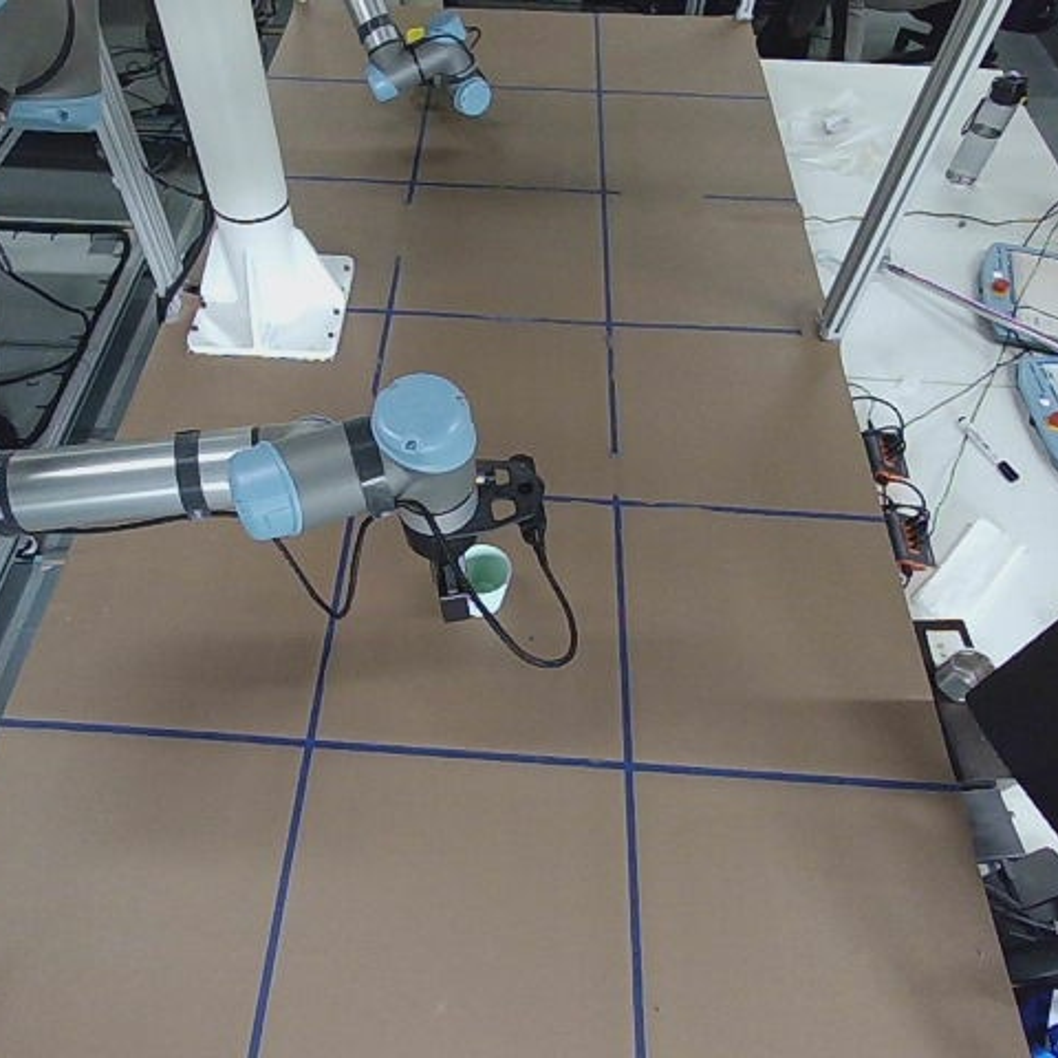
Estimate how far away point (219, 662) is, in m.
1.086
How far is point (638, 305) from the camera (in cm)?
149.9
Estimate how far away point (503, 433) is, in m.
1.317
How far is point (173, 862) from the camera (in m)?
0.941
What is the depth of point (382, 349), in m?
1.428
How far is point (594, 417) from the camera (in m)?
1.341
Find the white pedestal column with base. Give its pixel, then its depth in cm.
(270, 292), 138.3 cm
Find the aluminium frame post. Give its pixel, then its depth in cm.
(973, 38), 101.6 cm
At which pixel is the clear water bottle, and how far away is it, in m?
(986, 124), 1.816 m
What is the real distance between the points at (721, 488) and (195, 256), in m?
0.962
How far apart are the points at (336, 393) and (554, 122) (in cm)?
95.3
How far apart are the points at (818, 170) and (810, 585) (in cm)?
124.6
